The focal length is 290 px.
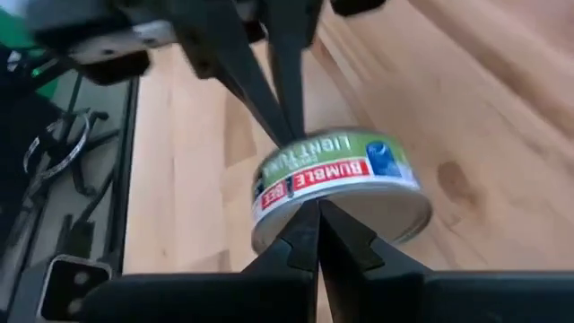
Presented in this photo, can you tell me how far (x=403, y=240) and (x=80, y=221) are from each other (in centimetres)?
24.1

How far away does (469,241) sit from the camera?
0.513 ft

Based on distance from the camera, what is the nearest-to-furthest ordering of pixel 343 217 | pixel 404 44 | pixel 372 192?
pixel 343 217 < pixel 372 192 < pixel 404 44

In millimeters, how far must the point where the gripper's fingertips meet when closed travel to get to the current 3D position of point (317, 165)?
18

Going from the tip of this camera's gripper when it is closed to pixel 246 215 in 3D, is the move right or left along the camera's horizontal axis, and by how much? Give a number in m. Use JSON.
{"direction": "left", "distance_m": 0.045}

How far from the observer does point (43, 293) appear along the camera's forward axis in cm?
17.4

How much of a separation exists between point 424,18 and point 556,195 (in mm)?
180

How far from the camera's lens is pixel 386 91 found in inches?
9.02

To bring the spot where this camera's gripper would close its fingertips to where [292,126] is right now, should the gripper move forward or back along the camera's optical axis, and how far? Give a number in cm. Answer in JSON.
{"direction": "forward", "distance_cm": 2.7}

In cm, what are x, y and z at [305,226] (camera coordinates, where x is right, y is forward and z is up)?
(0.4, 8.1, -1.8)

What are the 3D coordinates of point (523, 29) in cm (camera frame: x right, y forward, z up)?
(17.2, 21.4, 9.9)

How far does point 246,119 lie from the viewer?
270 millimetres

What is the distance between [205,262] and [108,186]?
15.1 cm

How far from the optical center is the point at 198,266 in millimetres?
207

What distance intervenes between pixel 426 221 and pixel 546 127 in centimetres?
10.9

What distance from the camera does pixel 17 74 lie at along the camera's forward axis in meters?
0.49

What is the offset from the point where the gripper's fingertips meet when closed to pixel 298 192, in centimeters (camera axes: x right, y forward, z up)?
(-0.8, 0.1, 0.7)

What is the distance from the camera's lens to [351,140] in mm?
120

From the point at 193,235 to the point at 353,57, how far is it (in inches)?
8.04

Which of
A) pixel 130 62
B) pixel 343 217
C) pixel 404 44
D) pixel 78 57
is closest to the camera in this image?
pixel 343 217

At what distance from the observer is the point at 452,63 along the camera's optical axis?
221mm

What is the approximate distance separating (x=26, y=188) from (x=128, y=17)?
224.4 centimetres

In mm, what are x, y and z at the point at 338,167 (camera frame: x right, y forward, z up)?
(17, 111, -2)

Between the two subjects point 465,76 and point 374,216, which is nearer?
point 374,216

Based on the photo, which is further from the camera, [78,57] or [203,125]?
[203,125]

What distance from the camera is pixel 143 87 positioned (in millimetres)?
378

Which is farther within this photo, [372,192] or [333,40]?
[333,40]
